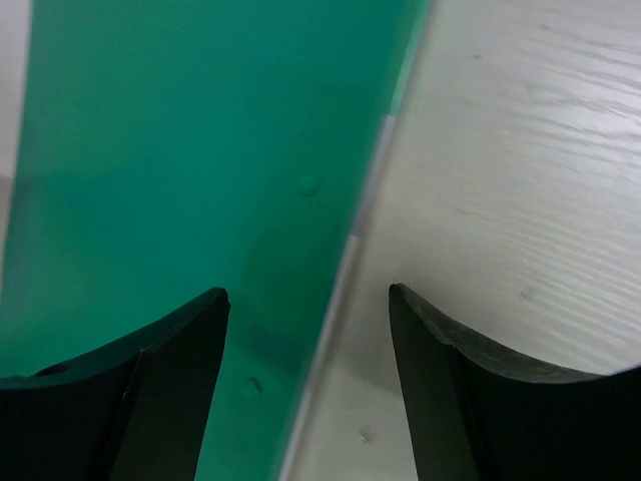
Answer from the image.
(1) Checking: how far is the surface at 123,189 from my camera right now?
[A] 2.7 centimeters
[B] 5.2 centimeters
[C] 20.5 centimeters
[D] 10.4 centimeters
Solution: C
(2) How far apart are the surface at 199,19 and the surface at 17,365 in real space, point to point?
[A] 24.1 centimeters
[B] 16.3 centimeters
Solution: A
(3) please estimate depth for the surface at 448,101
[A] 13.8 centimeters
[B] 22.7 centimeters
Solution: A
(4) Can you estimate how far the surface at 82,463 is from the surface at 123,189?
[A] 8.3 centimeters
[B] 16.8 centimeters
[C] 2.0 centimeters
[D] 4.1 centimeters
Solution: B
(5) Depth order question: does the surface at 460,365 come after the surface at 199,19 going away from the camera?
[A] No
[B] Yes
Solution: A
